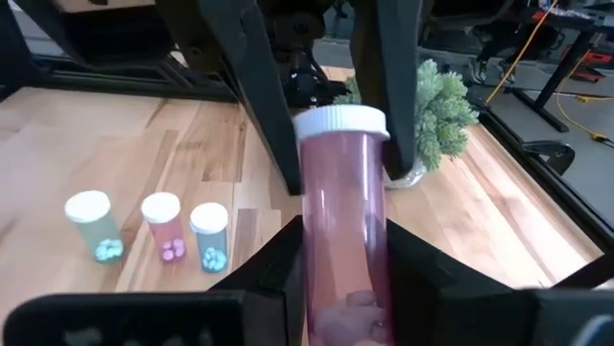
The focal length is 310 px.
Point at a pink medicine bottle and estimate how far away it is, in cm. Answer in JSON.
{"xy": [342, 221], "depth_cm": 8.4}
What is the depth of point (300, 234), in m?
0.088
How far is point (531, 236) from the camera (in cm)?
35.3
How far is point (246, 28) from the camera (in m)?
0.092
